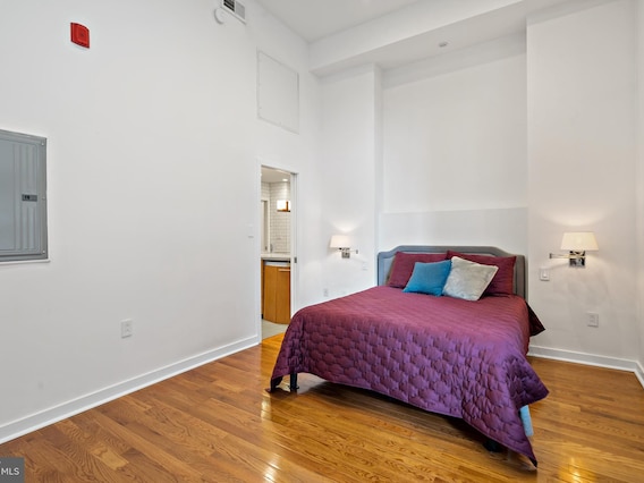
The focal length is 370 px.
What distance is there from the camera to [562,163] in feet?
11.6

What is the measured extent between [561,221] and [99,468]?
402 cm

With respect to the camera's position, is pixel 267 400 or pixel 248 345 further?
pixel 248 345

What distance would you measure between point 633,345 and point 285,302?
140 inches

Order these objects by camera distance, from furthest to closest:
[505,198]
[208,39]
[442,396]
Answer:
[505,198] > [208,39] > [442,396]

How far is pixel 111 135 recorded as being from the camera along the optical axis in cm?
268

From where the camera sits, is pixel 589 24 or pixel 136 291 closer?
pixel 136 291

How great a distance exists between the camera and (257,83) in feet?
13.3

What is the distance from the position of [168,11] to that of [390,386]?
3410 millimetres

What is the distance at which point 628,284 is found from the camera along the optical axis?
3.32 meters

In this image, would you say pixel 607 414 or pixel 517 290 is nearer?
pixel 607 414

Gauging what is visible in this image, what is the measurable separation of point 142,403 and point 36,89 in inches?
86.8

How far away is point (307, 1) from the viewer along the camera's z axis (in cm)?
397

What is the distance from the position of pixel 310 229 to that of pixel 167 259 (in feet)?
7.06

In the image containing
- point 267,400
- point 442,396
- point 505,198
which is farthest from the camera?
point 505,198

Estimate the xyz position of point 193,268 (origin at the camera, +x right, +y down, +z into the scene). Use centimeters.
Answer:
(-117, 24, 333)

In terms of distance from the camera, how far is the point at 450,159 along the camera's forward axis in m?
4.45

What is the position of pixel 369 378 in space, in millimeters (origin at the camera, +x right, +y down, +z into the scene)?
(315, 923, 2521)

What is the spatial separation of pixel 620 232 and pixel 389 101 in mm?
2886

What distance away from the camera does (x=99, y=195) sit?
8.56 feet

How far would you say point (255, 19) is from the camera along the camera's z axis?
398 cm

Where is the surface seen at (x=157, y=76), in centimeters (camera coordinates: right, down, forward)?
(-135, -135, 299)

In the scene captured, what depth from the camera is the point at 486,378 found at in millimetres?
2068
